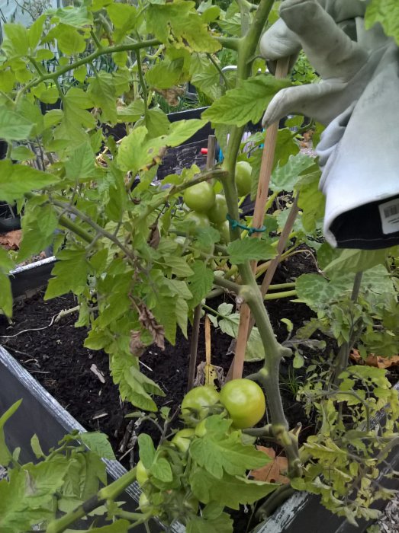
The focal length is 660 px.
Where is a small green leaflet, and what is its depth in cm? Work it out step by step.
Pixel: (153, 147)
Edges: (117, 161), (204, 120)
Size in the image = sqrt((204 - 117)^2 + (161 - 120)^2) = 96 px
True size ≈ 10.7 cm
Depth = focal length * true size / size in the image = 660 * 10.7 / 96 = 73.6 cm
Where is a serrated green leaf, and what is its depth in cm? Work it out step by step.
Pixel: (245, 101)
Edges: (207, 119), (286, 80)
Size in the image = sqrt((286 - 207)^2 + (119 - 80)^2) = 88 px
True size ≈ 9.1 cm
Depth = focal length * true size / size in the image = 660 * 9.1 / 88 = 68.2 cm
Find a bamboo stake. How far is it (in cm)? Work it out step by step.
Pixel: (258, 222)
Edges: (235, 378), (285, 58)
Size in the image = sqrt((285 - 235)^2 + (378 - 58)^2) = 324 px
True size ≈ 42.5 cm
Depth = focal length * true size / size in the image = 660 * 42.5 / 324 = 86.6 cm
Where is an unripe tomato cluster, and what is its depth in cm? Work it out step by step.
Pixel: (216, 202)
Edges: (194, 221), (251, 167)
Size in the image = sqrt((251 - 194)^2 + (221 - 167)^2) = 79 px
True size ≈ 11.2 cm
Depth = focal length * true size / size in the image = 660 * 11.2 / 79 = 93.6 cm
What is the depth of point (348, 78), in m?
0.69
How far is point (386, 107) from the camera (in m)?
0.65
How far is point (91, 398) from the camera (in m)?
1.26
